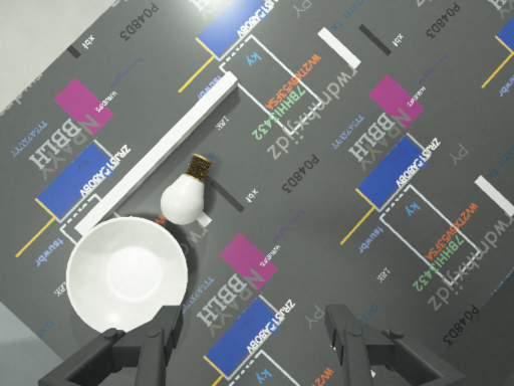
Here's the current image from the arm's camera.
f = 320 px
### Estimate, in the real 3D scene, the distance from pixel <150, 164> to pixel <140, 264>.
~11.5 cm

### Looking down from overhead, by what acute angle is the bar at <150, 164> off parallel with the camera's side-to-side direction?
~47°

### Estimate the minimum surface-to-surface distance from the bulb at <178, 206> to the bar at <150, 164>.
~2.4 cm

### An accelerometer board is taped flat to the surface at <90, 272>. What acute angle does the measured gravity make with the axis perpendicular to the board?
~36°

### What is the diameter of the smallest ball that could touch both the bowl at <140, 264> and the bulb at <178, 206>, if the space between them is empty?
~1.0 cm

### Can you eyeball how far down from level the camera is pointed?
~86°

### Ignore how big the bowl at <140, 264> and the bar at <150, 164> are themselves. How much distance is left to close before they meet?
~0.6 cm

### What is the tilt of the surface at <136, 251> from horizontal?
~0°

